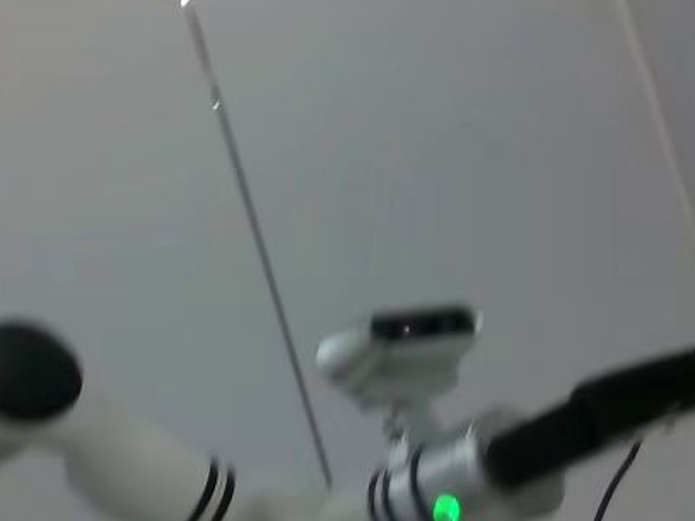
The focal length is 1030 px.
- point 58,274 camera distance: 90.5 cm.
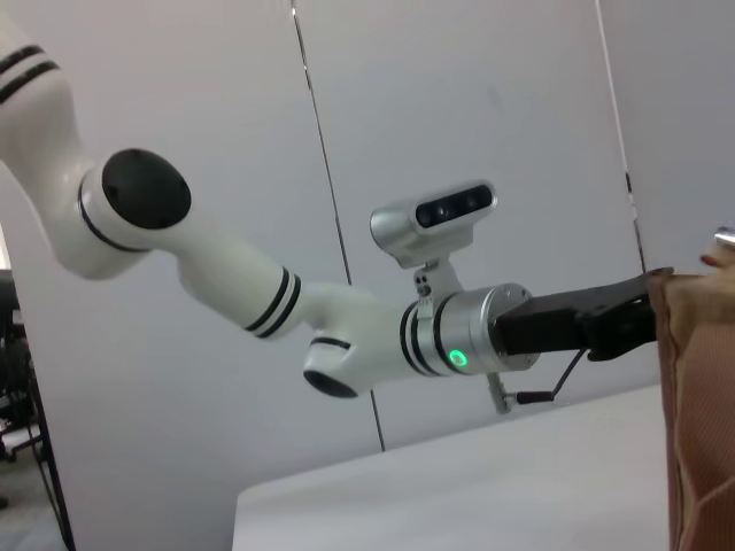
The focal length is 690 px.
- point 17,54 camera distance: 45.5 cm.
